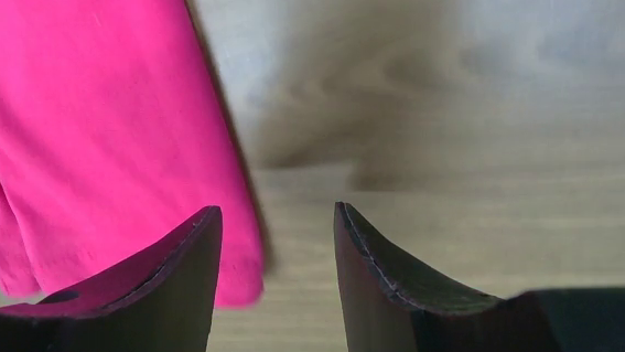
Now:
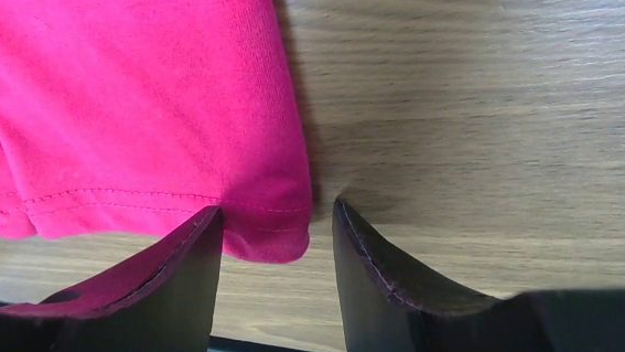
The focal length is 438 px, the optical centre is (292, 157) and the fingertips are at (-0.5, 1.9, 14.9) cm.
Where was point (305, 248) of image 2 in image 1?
[261, 295]
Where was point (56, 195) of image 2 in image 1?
[60, 260]
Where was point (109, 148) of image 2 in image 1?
[105, 219]
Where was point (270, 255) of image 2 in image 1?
[233, 300]
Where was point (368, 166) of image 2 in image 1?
[305, 231]
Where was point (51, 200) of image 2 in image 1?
[55, 264]
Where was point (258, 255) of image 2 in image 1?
[223, 299]
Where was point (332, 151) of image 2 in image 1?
[276, 221]
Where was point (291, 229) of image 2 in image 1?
[248, 277]
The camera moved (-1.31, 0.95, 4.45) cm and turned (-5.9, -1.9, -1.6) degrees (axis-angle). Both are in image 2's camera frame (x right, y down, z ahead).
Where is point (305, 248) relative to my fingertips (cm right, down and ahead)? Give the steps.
Same point in image 1: (261, 295)
Lens distortion: small
Without the rotation = (261, 295) rotated by (5.9, 1.9, 1.6) degrees = (273, 246)
Shift in x = 273 − 305 = -32 px
Pixels from centre = 273 − 292 = -19 px
Depth = (focal length × move right − pixels from centre × move ahead) ÷ shift = (438 × (-1.31) − (-19) × 4.45) ÷ (-32) = (-573.78 − (-84.55)) ÷ (-32) = -489.23 ÷ (-32) = 15.3 cm
Right of the camera = (x − centre x) × depth ÷ focal length = (305 − 292) × 15.3 ÷ 438 = 0.5 cm
Down from the camera = (y − centre y) × depth ÷ focal length = (248 − 157) × 15.3 ÷ 438 = 3.2 cm
From the fingertips = (right, down, depth) − fingertips = (0.5, 3.2, 15.3) − (-0.5, 1.9, 14.9) = (1.0, 1.3, 0.4) cm
Would closing now pinch that exact spot? maybe
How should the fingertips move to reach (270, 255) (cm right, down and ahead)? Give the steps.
Same point in image 1: (233, 300)
Lens distortion: small
Without the rotation = (233, 300) rotated by (5.9, 1.9, 1.6) degrees = (246, 250)
Shift in x = 246 − 270 = -24 px
Pixels from centre = 246 − 292 = -46 px
Depth = (focal length × move right − pixels from centre × move ahead) ÷ shift = (438 × (-1.31) − (-46) × 4.45) ÷ (-24) = (-573.78 − (-204.7)) ÷ (-24) = -369.08 ÷ (-24) = 15.4 cm
Right of the camera = (x − centre x) × depth ÷ focal length = (270 − 292) × 15.4 ÷ 438 = -0.8 cm
Down from the camera = (y − centre y) × depth ÷ focal length = (255 − 157) × 15.4 ÷ 438 = 3.4 cm
From the fingertips = (right, down, depth) − fingertips = (-0.8, 3.4, 15.4) − (-0.5, 1.9, 14.9) = (-0.3, 1.5, 0.5) cm
Would closing now pinch that exact spot? maybe
